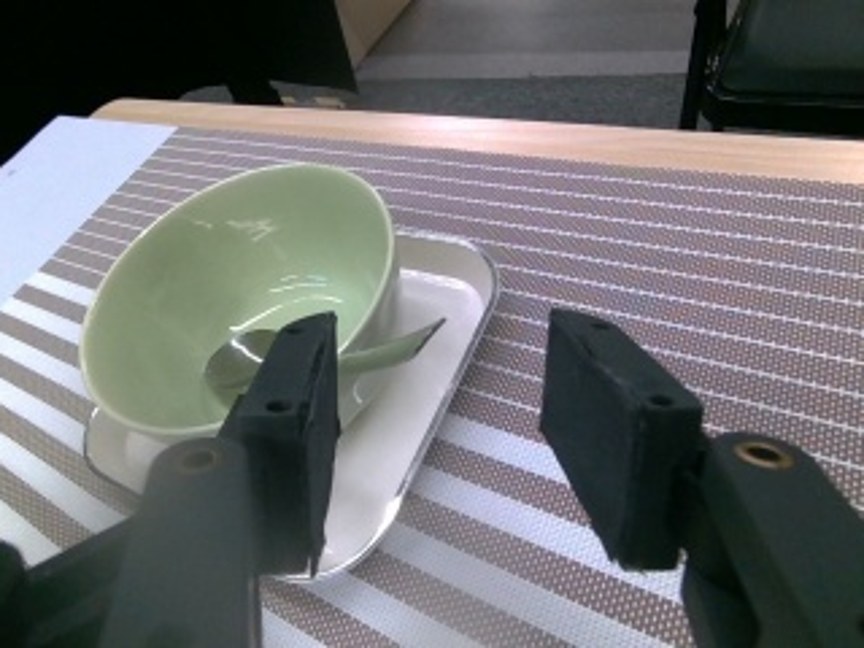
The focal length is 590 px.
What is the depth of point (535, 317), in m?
0.243
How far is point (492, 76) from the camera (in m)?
1.549
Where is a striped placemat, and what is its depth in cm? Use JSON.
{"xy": [778, 282], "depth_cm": 22.1}
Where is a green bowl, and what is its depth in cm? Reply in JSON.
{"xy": [271, 252], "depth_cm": 25.8}
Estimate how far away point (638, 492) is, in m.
0.074
